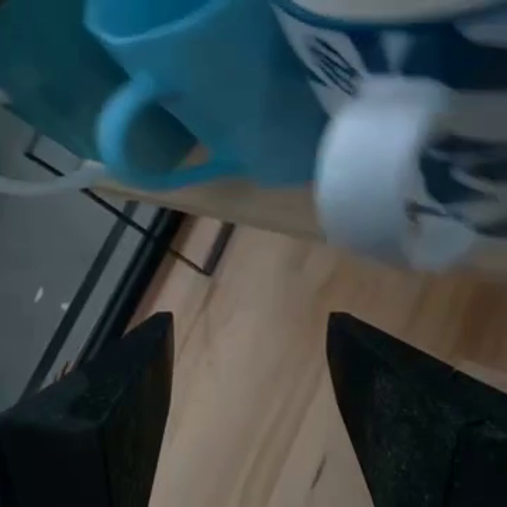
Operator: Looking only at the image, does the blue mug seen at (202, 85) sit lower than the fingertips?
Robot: no
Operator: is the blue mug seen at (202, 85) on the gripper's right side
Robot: no
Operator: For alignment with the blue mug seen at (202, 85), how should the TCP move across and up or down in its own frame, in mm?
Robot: left: 15 mm, then up: 58 mm
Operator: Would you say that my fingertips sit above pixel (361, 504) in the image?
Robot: yes
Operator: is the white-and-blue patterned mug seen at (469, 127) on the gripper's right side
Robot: yes
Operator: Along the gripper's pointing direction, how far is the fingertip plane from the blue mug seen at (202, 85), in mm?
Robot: about 53 mm
